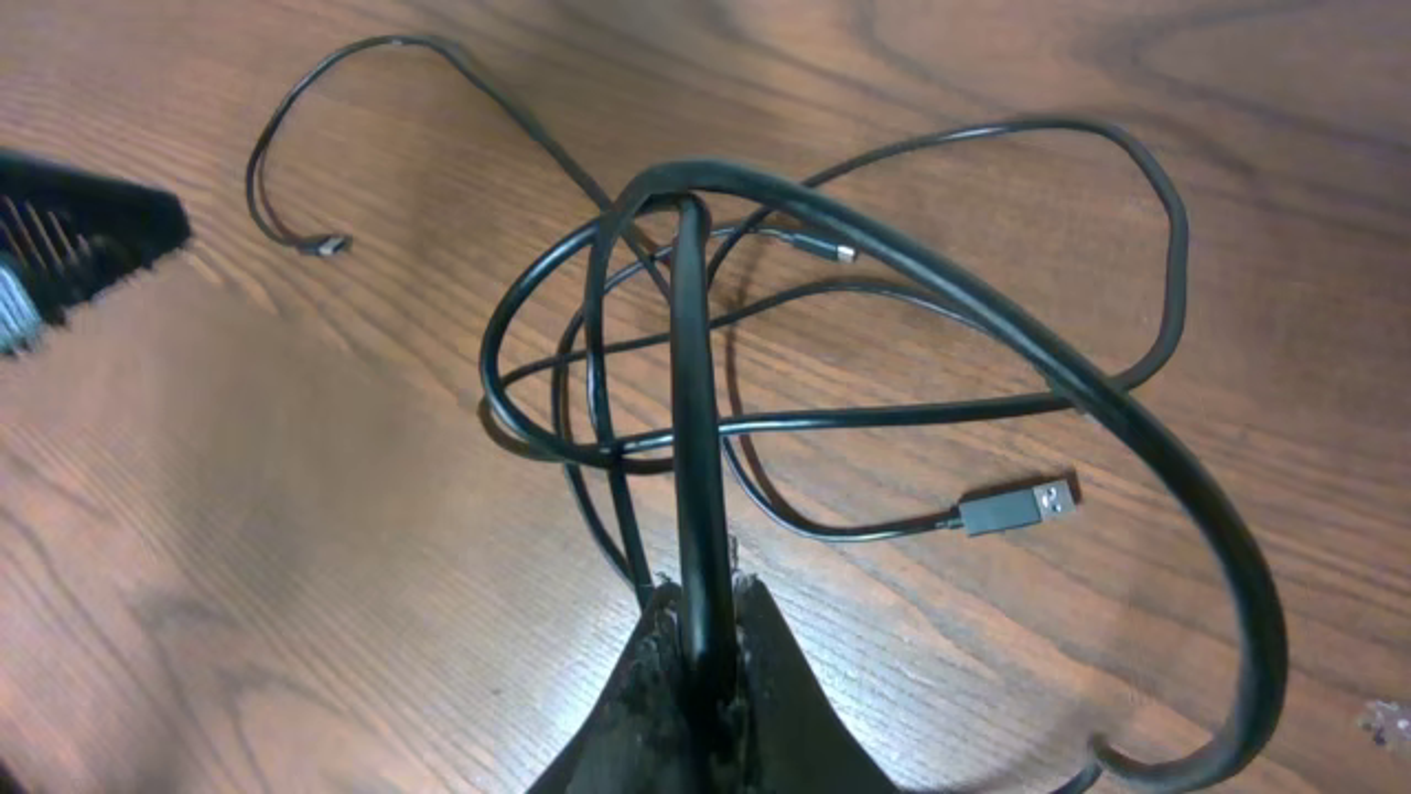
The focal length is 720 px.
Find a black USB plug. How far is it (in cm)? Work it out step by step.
Position in the image: (1017, 508)
Endpoints: (962, 520), (1072, 496)
Span in pixels = sqrt((1072 - 962)**2 + (520 - 496)**2) = 113 px
True span ~ 4.0 cm
Distance from the camera = focal length * true span / span in pixels = 720 * 4.0 / 113 = 25.5 cm
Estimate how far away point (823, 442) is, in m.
0.305
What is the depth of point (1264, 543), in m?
0.241
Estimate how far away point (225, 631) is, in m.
0.435
